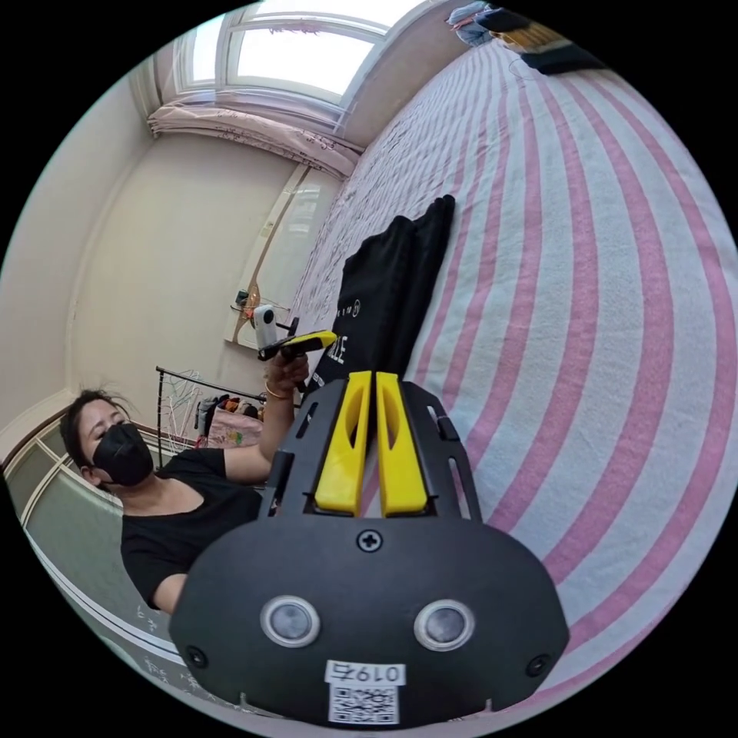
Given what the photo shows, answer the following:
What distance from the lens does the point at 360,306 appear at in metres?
0.357

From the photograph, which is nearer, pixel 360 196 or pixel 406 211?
pixel 406 211

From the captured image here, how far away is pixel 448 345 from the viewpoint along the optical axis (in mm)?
170

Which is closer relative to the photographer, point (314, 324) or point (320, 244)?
point (314, 324)

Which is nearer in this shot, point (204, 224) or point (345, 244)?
point (345, 244)

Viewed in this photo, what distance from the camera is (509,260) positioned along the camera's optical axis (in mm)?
127

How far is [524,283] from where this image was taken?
0.113 meters

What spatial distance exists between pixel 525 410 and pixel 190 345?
2.648 m

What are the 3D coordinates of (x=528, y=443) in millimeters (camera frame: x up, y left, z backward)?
(-36, -83, -91)

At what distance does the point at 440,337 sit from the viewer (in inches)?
7.17

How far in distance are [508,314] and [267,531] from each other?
164 millimetres

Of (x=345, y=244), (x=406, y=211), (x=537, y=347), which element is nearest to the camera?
(x=537, y=347)

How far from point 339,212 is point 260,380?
183.1 centimetres

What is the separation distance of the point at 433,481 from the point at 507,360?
9.4 centimetres

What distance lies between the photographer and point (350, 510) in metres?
0.058

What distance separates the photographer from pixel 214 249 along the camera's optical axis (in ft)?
5.514

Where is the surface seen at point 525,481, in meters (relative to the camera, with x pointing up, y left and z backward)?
(-0.055, -0.080, -0.085)

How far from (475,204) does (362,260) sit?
0.832ft

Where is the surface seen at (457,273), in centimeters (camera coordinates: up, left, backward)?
(9.5, -8.1, -17.9)

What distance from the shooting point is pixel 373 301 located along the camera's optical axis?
293 mm

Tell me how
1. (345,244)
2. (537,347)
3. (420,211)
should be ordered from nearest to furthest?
(537,347), (420,211), (345,244)

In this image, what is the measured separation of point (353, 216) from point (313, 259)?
1081 millimetres

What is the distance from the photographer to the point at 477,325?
0.147 m
